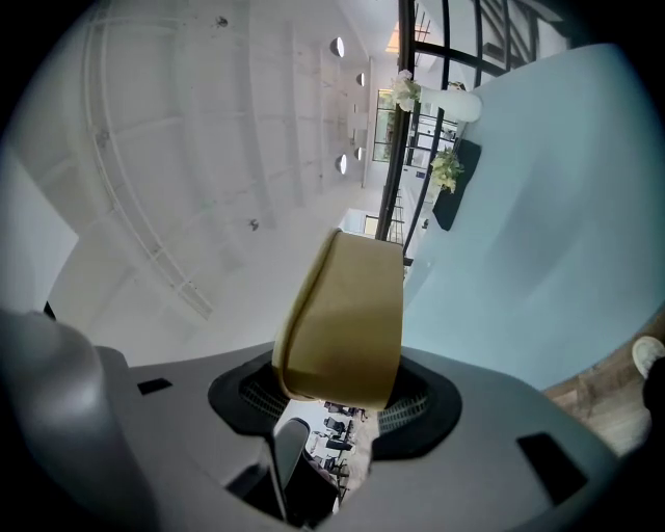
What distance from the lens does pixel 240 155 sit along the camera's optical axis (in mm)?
2489

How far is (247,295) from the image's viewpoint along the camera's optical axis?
277.3cm

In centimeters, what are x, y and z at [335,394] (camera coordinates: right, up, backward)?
(0.0, -6.7, -6.8)

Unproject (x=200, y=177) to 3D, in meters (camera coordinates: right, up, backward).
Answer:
(-2.178, 1.433, -1.872)

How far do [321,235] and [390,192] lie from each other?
140.88 inches

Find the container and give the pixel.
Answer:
(349, 313)

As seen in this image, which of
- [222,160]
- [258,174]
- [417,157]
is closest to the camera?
[222,160]

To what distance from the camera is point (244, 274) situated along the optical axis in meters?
3.039

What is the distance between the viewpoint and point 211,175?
6.774ft

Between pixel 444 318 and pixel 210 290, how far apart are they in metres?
3.292

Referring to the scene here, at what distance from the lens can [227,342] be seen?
2145 millimetres

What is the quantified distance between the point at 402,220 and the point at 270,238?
173.27 inches

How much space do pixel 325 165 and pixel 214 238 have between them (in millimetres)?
5044

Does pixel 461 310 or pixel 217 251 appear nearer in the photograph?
pixel 461 310

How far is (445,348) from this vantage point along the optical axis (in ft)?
1.261

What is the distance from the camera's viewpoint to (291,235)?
4.127 m

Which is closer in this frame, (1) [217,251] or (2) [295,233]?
(1) [217,251]

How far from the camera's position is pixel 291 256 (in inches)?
144.50
